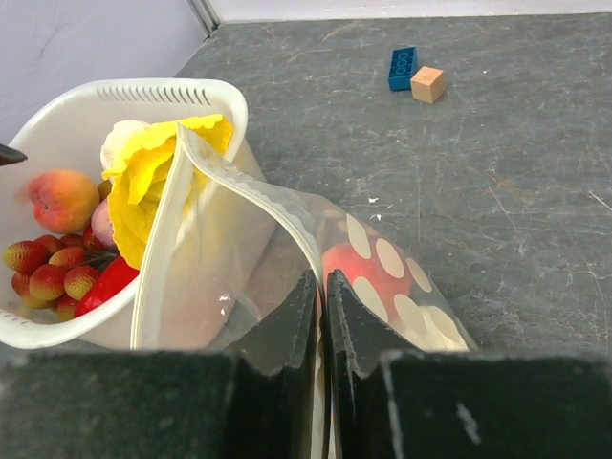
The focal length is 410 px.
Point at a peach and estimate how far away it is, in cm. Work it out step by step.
Location: (64, 195)
Edges: (31, 201), (98, 201)
Size in pixels = 98 - 31 = 67 px
Actual size ≈ 7.7 cm
Depth = focal length × actual size / size in pixels = 410 × 7.7 / 67 = 47.1 cm
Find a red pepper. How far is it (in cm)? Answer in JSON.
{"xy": [118, 274], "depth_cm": 39.9}
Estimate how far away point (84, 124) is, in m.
0.53
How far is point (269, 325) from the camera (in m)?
0.09
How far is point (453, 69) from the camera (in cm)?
54.1
